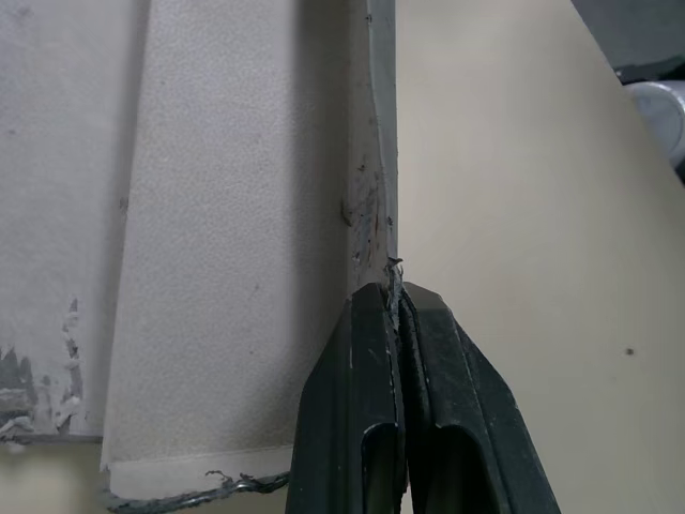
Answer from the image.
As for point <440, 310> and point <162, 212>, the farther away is point <162, 212>.
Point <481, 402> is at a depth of 6.3 cm.
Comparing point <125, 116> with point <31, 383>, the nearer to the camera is point <31, 383>.
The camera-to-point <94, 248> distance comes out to 11.2 cm.
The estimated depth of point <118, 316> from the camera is 10.1 cm.
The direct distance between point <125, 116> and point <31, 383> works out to 7.8 cm.
